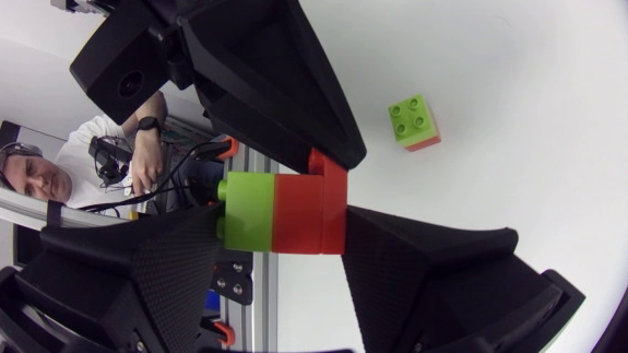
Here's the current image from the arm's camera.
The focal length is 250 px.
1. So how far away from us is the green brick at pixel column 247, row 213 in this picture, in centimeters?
10.7 centimeters
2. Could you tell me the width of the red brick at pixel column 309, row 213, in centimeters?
2.1 centimeters
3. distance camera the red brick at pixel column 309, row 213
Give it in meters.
0.107 meters
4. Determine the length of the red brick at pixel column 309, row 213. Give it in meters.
0.035 meters
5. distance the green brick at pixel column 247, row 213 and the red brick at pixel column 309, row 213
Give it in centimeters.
2.8 centimeters
